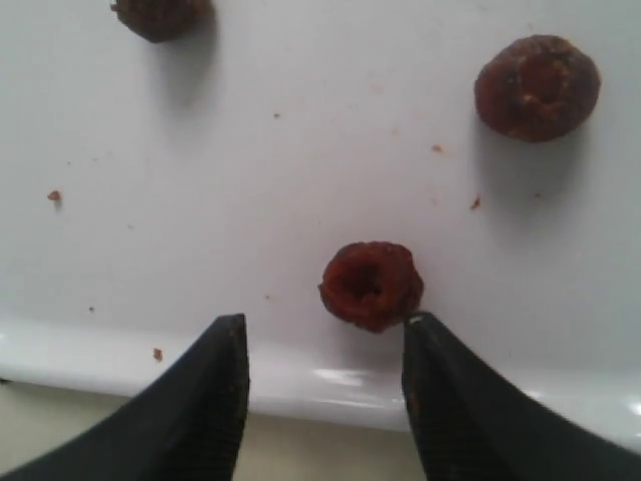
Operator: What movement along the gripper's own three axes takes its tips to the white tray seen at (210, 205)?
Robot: The fingertips need to go 3.7 cm left, 1.8 cm up and 5.3 cm forward.
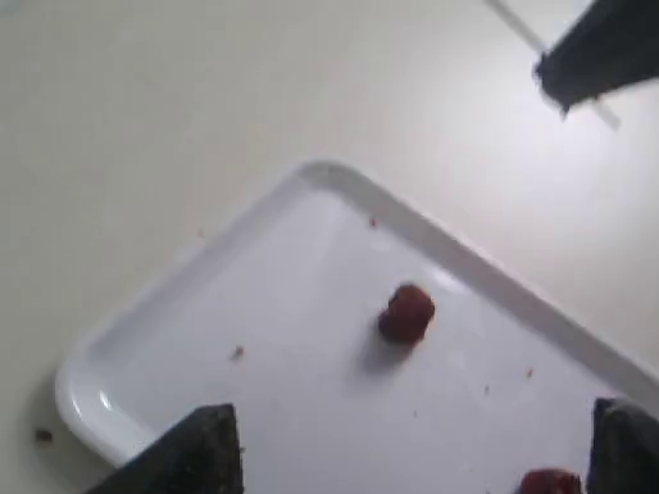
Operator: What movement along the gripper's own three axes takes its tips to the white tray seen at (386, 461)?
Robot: The fingertips need to go 1.1 cm left, 10.3 cm down and 13.5 cm forward.
